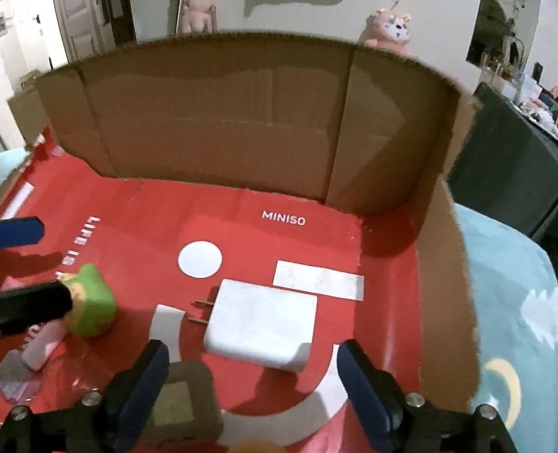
Taking depth into account, the surface at (240, 431) and the surface at (482, 225) are 31 cm apart.
Measured from the camera, the closer of the surface at (482, 225) and the surface at (240, 431) is the surface at (240, 431).
In camera coordinates, the surface at (378, 208) has a depth of 22 cm.
Measured from the camera, the surface at (110, 354) is 14 cm away.
The distance between the camera and the surface at (59, 159) comes out to 22 cm.
The surface at (143, 209) is at a depth of 23 cm.
The camera depth at the surface at (43, 259) is 18 cm.
